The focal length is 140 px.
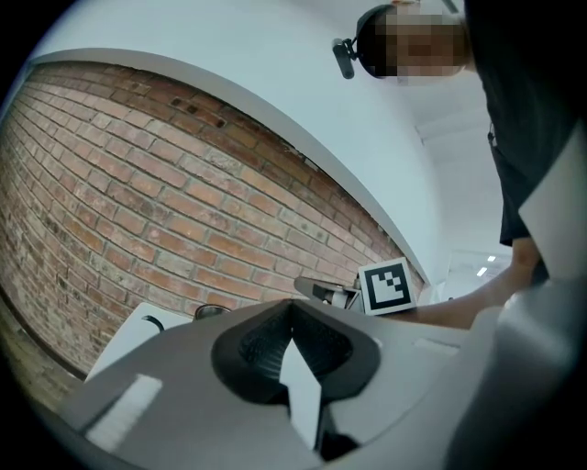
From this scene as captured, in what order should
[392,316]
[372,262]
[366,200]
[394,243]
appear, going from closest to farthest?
[392,316] → [366,200] → [372,262] → [394,243]

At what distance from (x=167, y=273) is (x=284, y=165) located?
516 millimetres

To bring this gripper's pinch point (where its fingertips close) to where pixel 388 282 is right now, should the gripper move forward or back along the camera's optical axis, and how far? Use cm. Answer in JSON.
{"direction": "forward", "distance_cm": 3.7}

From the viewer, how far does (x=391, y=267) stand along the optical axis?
5.98 inches

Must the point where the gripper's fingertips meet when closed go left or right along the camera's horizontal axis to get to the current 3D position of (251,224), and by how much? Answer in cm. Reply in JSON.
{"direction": "left", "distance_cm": 13.7}

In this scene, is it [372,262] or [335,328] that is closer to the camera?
[335,328]

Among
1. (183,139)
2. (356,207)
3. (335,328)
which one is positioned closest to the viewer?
(335,328)

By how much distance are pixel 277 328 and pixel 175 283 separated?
1.374ft

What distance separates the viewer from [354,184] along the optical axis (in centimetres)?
49.2

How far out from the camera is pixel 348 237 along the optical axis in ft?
2.13

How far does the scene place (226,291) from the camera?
0.40m

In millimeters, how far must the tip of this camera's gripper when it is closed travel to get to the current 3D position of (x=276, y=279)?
392

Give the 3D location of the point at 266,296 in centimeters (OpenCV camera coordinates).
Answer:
(-9.2, 21.9, 46.6)

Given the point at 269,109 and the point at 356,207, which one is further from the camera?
the point at 356,207

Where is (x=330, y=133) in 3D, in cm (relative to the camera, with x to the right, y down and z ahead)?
(12.6, -33.2, 38.6)

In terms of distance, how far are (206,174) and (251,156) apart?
155 mm

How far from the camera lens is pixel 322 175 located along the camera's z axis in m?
0.55

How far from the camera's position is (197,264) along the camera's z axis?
358mm

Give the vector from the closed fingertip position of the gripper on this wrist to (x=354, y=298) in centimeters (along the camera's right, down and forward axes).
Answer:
(7.8, 3.6, 6.3)

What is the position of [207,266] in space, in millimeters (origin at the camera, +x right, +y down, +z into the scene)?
(-252, 95, 372)

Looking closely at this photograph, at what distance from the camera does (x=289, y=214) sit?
49.0cm

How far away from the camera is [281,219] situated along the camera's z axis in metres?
0.48

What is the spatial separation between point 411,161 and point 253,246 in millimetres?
1219

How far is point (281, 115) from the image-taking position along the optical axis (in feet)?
1.05

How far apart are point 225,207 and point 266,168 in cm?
19.0

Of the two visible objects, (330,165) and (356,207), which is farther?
(356,207)

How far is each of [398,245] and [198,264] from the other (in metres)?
1.14
